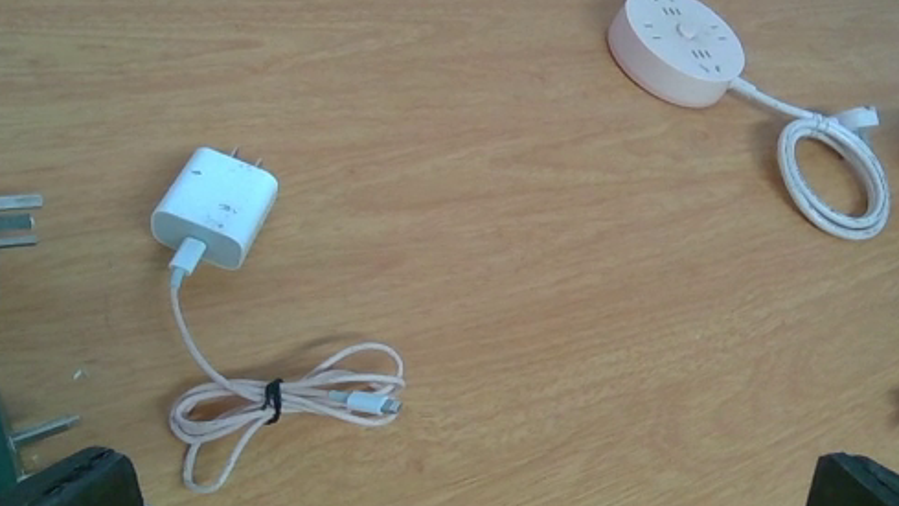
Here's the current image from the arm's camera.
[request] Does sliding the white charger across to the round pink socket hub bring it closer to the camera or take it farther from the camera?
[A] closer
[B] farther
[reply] B
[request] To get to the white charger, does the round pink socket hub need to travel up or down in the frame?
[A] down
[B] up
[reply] A
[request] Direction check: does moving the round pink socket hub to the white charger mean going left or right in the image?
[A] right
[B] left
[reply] B
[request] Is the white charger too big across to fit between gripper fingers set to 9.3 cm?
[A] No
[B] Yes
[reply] A
